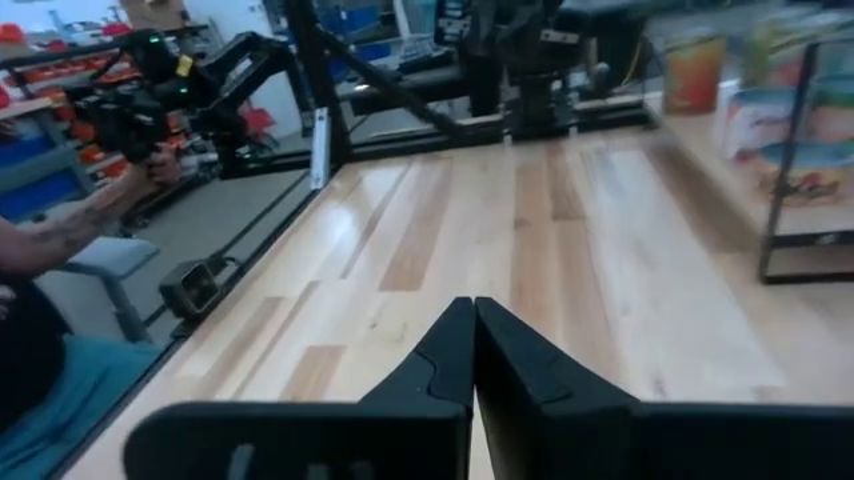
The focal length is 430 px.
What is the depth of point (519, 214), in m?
0.544
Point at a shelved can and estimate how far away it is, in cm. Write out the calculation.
Pixel: (695, 48)
Edges: (693, 113), (695, 28)
Apparent size = √((695 − 693)² + (113 − 28)²) = 85 px
Physical size ≈ 10.6 cm
Distance from the camera = focal length × physical size / apparent size = 430 × 10.6 / 85 = 53.6 cm
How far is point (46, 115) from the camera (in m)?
2.423
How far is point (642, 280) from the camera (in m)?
0.386
